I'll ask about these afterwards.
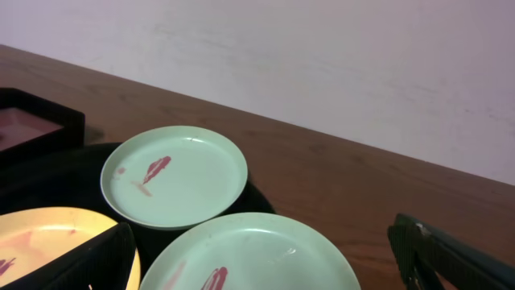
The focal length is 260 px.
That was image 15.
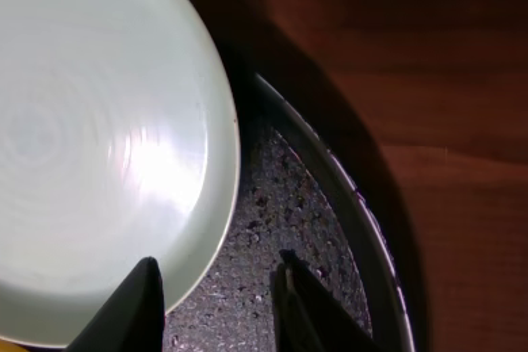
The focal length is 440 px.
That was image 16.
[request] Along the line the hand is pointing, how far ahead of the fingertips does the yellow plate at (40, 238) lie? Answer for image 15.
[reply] 11.9 centimetres
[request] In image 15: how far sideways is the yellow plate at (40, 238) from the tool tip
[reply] 21.1 centimetres left
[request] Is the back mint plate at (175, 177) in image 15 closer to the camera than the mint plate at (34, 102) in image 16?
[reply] nope
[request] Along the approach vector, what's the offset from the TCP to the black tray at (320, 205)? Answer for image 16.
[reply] 8.4 centimetres
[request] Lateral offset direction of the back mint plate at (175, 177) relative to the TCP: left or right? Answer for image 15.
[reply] left
